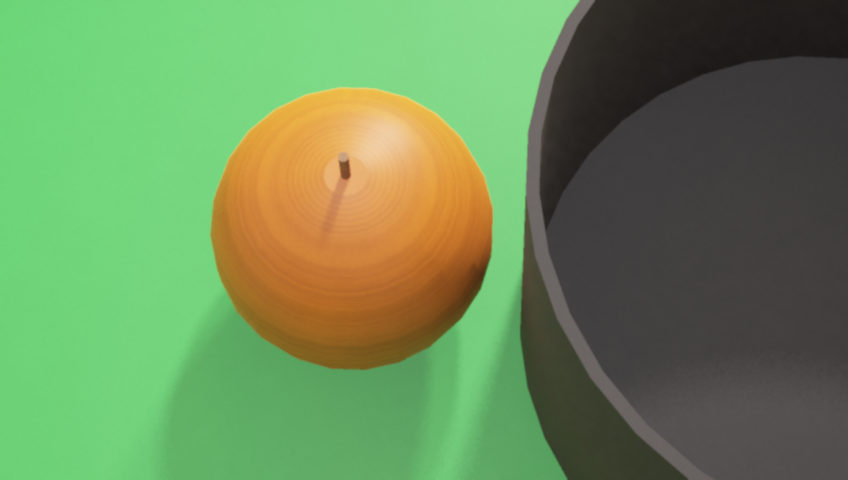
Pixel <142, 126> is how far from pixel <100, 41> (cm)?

Best guess: 3.1 cm.

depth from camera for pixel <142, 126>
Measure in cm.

About 48.7 cm.

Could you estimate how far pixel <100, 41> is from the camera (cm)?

49.8 cm, roughly.

